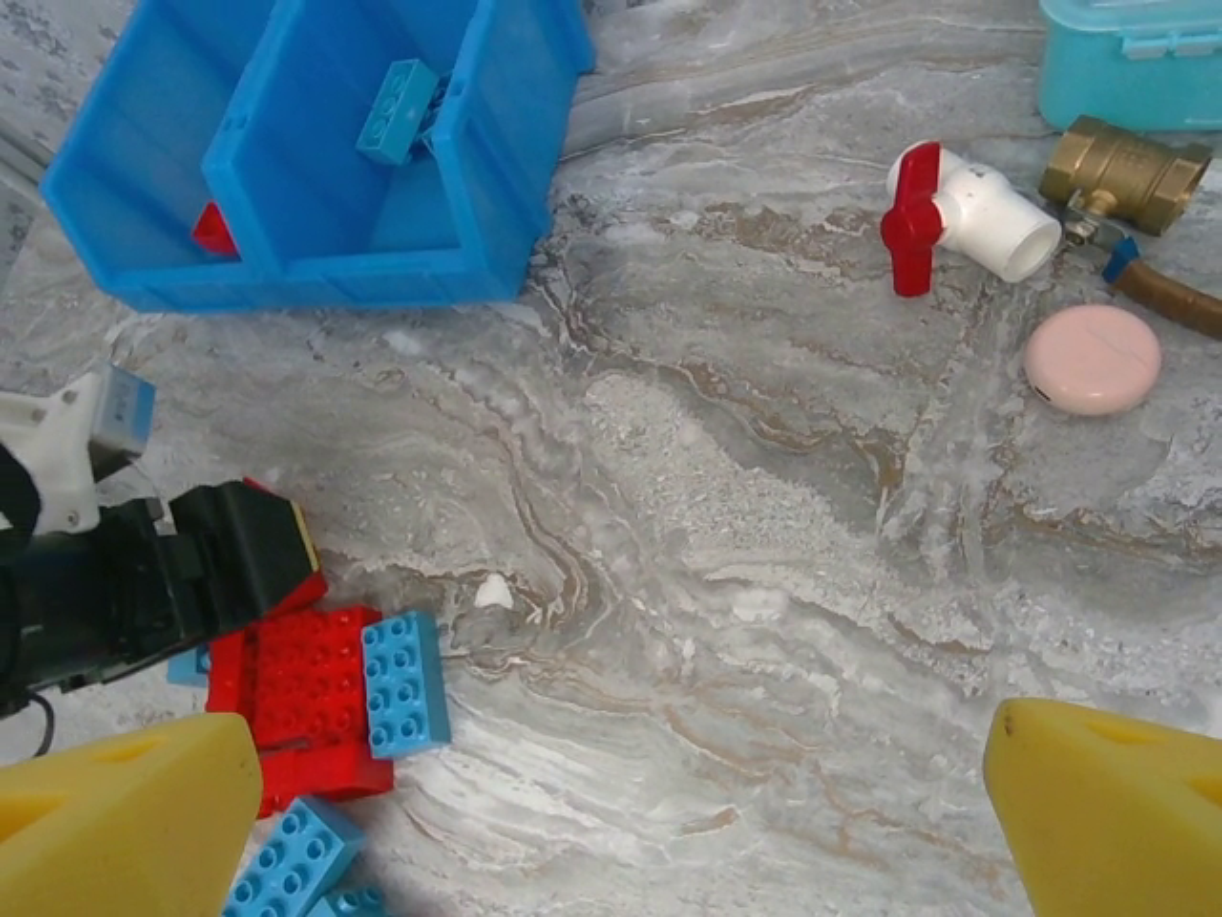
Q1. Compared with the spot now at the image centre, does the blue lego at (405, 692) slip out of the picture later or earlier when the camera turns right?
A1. Earlier.

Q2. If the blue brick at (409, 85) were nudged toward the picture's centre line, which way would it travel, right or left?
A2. Right.

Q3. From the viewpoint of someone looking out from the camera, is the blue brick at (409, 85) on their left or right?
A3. Left.

